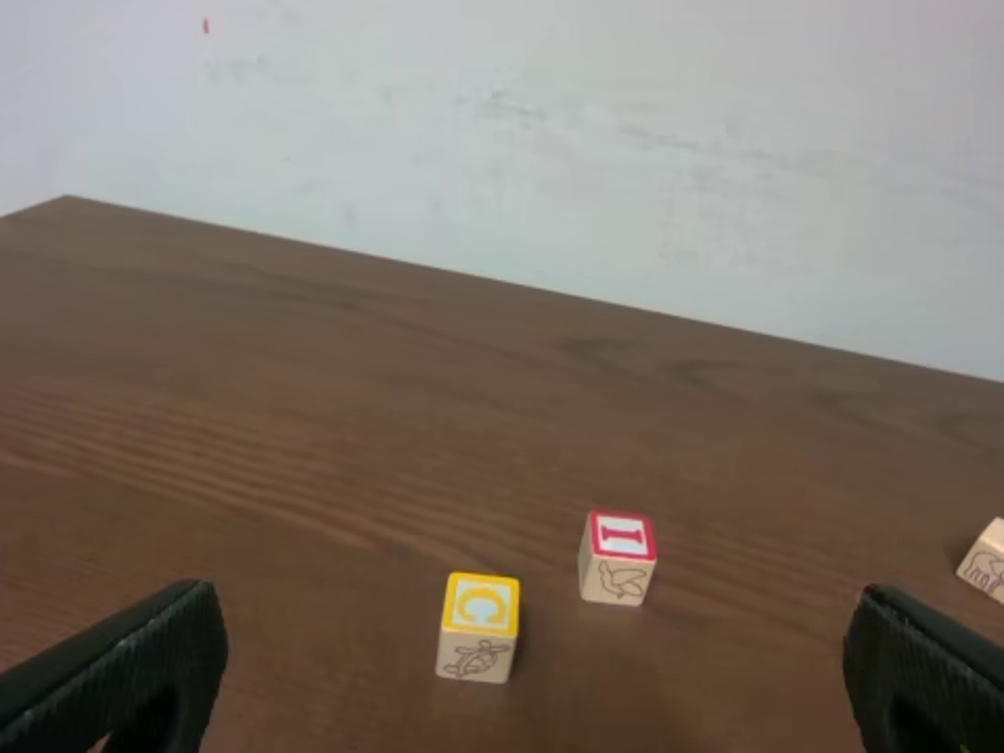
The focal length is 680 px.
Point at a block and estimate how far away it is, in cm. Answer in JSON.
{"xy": [480, 613], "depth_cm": 26.6}
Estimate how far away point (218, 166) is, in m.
0.65
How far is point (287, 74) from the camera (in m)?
0.60
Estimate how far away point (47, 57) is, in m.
0.63
